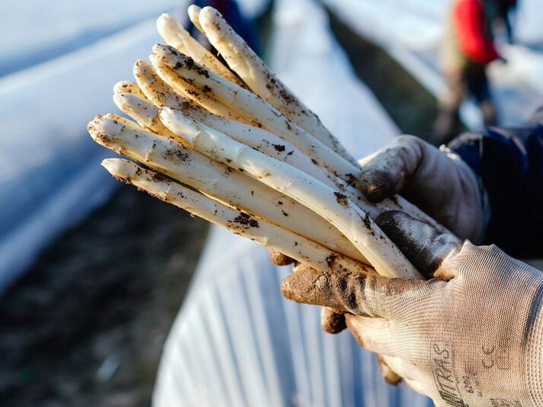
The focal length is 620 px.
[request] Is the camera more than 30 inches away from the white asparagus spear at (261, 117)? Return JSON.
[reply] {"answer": false}
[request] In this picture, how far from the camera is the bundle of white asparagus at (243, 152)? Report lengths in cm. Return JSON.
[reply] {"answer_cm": 34}
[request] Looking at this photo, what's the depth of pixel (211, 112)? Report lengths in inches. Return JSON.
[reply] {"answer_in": 14}
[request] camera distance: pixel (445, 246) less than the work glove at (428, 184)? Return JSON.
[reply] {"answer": true}
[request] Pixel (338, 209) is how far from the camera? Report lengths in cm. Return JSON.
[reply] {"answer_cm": 35}
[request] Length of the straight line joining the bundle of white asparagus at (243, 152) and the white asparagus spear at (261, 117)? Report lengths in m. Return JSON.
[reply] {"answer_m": 0.05}
